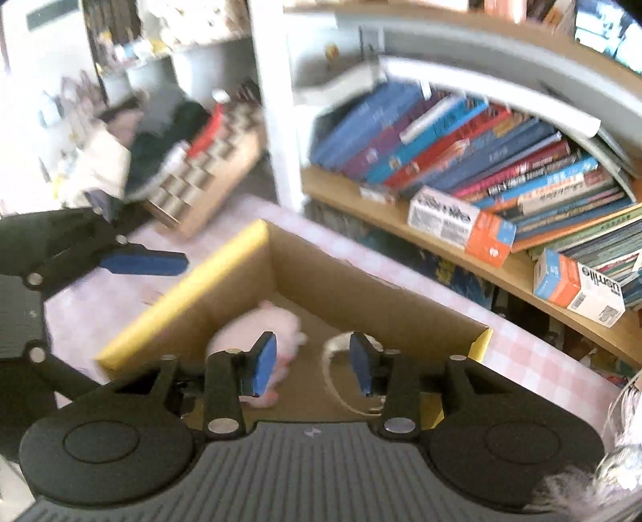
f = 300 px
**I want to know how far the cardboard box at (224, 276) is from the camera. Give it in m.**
0.281 m.

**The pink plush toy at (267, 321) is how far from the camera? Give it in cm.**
27.6 cm.

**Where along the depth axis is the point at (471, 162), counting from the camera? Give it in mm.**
328 mm.

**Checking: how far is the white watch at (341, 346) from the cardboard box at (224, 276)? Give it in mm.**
129 mm.

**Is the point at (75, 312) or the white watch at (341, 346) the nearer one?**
The white watch at (341, 346).

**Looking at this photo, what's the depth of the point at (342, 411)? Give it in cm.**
26.6 cm.

